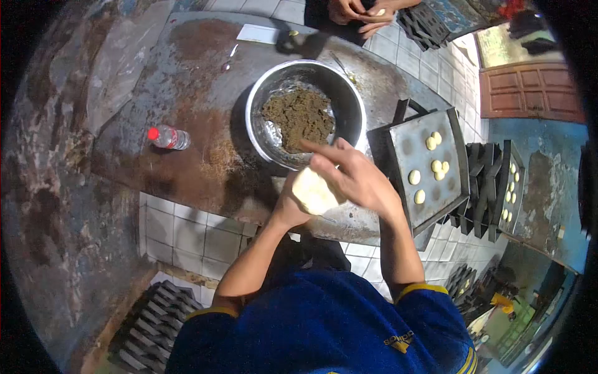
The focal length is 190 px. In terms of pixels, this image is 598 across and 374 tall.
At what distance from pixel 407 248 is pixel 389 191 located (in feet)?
0.376

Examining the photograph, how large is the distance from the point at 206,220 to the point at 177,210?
261mm

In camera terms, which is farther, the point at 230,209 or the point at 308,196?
the point at 230,209

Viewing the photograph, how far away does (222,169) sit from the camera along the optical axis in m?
0.624

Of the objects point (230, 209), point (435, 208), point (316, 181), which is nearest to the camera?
point (316, 181)

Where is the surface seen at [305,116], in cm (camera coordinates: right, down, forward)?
(2.1, -23.6, 59.1)

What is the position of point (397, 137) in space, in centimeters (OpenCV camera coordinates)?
(37.4, -19.8, 64.5)

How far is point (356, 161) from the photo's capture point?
10.92 inches

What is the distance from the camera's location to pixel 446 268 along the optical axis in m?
2.037

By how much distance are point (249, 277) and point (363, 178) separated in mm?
276

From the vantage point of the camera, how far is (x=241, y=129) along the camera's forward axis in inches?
24.26

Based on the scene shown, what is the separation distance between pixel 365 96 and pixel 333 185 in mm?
558

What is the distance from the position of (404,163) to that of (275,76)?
55.3 centimetres

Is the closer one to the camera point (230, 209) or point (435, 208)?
point (230, 209)

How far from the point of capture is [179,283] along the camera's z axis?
1.443 metres

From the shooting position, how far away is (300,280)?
39.3 cm

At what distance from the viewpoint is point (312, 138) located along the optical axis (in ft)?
2.010

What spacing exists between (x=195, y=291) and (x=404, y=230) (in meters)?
1.908

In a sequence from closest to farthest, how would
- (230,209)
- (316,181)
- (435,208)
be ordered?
(316,181) < (230,209) < (435,208)

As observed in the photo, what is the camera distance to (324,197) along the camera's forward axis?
303 mm

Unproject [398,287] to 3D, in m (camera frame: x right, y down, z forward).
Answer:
(0.204, 0.199, 0.322)

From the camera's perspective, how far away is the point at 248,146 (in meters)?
0.636
